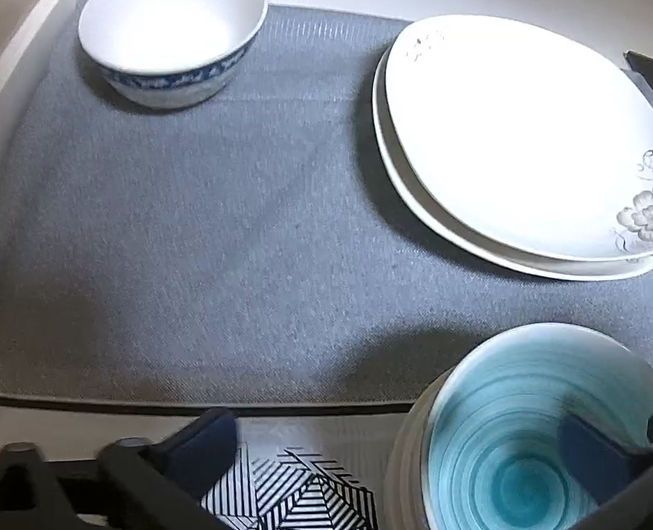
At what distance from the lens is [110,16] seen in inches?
11.86

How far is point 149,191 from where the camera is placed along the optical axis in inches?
11.56

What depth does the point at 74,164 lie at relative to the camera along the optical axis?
293mm

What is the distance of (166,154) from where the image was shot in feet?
1.00

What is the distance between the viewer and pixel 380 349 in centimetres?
26.7

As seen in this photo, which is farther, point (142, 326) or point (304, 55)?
point (304, 55)

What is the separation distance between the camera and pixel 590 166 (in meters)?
0.32

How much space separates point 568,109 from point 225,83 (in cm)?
24.3

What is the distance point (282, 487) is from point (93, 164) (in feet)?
0.71

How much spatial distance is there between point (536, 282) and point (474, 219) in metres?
0.07

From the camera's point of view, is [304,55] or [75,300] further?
[304,55]

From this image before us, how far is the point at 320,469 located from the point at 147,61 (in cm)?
28.1

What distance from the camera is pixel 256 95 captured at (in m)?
0.34

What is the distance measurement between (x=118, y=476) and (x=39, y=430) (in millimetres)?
181

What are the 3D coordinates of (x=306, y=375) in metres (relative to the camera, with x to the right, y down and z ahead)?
(-0.011, 0.055, 0.257)

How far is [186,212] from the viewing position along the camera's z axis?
0.954 ft

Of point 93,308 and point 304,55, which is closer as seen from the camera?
point 93,308

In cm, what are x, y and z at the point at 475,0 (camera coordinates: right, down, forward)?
(13.4, -25.7, 43.6)

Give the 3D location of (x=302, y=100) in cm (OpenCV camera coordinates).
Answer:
(-1.9, -11.1, 34.0)

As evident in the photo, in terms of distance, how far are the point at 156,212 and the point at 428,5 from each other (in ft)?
0.99

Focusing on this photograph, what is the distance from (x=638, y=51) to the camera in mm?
450
